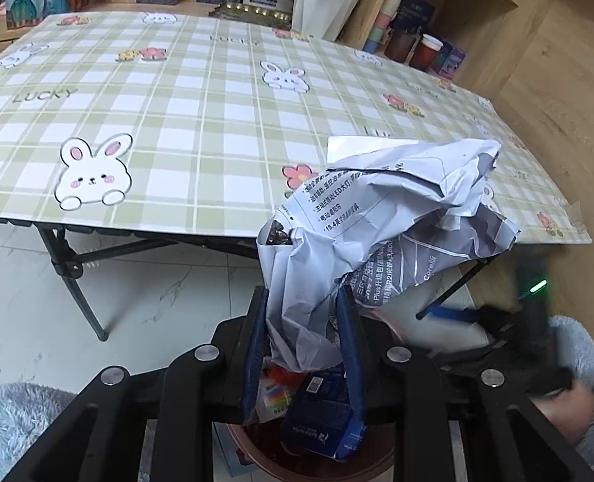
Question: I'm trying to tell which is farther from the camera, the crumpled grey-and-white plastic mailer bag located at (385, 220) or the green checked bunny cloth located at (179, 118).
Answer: The green checked bunny cloth is deeper.

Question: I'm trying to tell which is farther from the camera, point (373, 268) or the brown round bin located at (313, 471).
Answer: The brown round bin located at (313, 471) is deeper.

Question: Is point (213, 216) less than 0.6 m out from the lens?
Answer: yes

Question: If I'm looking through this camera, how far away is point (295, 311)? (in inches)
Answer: Looks like 5.1 in.

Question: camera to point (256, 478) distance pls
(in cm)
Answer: The depth is 47.6 cm.

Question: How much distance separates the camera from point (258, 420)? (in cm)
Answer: I'd say 41.7 cm.

